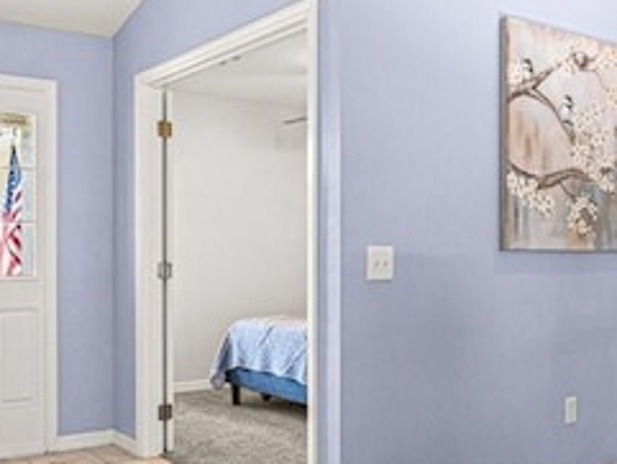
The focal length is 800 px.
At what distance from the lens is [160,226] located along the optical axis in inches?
171

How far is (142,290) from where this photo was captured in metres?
4.28

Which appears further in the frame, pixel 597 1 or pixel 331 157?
pixel 597 1

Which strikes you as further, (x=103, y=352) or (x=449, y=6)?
(x=103, y=352)

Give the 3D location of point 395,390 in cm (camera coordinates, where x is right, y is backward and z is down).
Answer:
(34, -310, 62)

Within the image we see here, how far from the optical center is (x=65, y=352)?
14.6ft

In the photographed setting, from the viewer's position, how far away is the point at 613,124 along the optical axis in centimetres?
392

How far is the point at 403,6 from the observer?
315 cm

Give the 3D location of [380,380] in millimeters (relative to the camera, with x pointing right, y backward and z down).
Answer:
(273, -3050, 572)

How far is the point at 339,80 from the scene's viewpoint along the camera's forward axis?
295 cm

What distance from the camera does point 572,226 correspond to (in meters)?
3.73

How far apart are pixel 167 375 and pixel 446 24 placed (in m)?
2.40

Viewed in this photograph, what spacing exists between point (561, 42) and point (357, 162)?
135 cm

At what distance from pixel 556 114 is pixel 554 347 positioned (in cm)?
107

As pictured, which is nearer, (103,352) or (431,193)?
(431,193)

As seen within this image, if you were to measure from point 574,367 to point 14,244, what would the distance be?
298cm

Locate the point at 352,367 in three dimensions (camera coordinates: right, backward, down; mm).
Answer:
(161, -2968, 509)

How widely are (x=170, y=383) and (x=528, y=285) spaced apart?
6.72ft

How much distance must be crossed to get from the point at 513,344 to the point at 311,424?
3.35ft

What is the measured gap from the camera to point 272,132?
698 cm

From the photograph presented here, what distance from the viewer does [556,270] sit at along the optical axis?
3.71m
